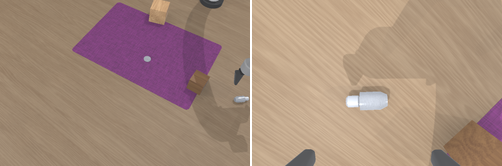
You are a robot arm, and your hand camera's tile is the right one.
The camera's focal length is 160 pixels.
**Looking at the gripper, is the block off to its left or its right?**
Right

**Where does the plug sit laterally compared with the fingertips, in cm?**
0.5 cm to the left

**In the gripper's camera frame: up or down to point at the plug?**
Up

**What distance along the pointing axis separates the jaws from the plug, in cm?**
6.3 cm

